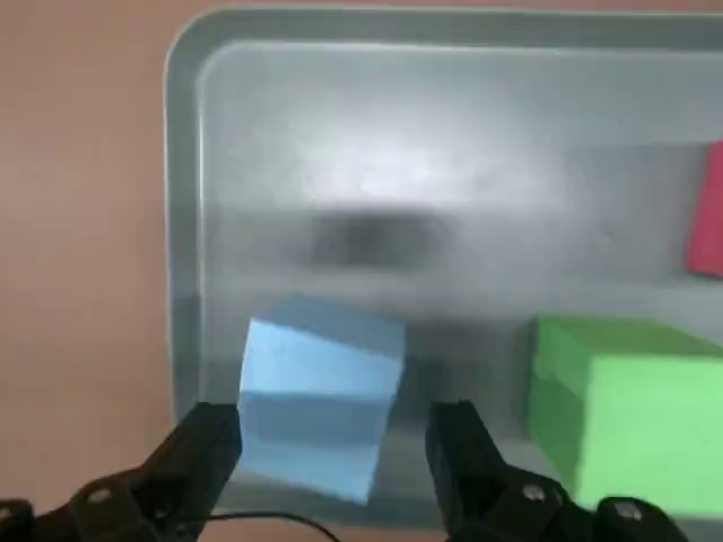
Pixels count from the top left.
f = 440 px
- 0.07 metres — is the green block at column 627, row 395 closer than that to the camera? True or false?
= False
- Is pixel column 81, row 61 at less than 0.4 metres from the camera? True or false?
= True
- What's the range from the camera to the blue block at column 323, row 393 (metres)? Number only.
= 0.160
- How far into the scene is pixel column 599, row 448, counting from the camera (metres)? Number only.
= 0.167
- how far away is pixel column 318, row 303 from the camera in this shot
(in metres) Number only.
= 0.215
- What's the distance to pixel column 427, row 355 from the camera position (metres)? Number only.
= 0.226
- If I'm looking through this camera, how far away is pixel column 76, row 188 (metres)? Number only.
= 0.224
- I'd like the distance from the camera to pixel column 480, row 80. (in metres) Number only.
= 0.205
